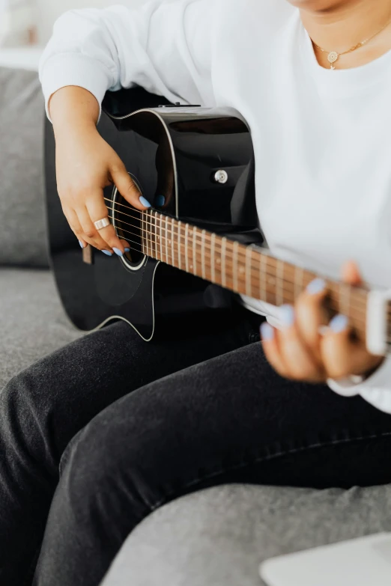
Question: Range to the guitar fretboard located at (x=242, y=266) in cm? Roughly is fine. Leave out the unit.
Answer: 151

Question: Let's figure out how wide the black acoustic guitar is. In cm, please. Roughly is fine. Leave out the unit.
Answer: 41

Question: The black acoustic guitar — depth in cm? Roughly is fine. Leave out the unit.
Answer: 165

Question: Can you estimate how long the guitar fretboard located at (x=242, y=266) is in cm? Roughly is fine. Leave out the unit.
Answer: 41

